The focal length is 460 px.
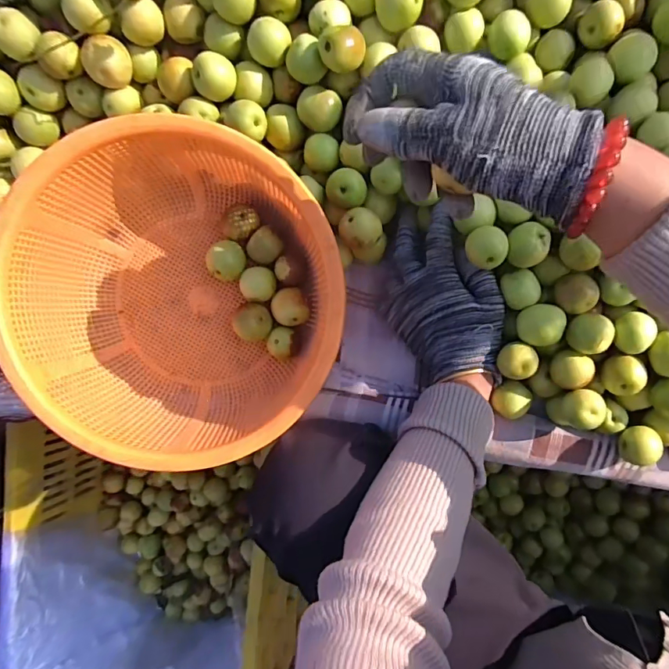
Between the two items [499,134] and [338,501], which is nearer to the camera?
[499,134]

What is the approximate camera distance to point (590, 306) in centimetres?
34.8

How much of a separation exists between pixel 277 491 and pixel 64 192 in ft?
0.951

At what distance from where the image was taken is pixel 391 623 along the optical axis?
243mm

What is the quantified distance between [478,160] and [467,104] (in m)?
0.027

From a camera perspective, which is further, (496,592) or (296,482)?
(496,592)

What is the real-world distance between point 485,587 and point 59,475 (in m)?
0.645

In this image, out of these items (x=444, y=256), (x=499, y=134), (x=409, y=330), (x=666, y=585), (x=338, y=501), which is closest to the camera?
(x=499, y=134)

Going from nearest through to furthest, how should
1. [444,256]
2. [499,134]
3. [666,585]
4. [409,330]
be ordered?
[499,134] → [444,256] → [409,330] → [666,585]

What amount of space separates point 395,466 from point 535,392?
0.150 metres

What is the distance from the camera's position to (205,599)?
82.7 cm

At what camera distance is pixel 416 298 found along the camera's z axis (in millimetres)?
384

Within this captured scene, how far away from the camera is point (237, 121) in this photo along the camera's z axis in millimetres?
381

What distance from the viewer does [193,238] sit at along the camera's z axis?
17.96 inches

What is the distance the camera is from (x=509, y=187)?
0.217 meters

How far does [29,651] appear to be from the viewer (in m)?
0.702

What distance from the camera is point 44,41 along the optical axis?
388mm

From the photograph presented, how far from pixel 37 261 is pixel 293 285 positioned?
0.204 meters

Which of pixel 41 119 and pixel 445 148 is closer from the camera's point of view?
pixel 445 148

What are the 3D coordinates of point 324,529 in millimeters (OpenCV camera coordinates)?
(-6, 140, 329)

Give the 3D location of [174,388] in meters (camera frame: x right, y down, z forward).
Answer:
(-0.153, 0.054, 0.464)

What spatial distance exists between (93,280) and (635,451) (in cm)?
49.7

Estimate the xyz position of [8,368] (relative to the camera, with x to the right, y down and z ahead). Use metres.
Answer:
(-0.246, 0.027, 0.376)
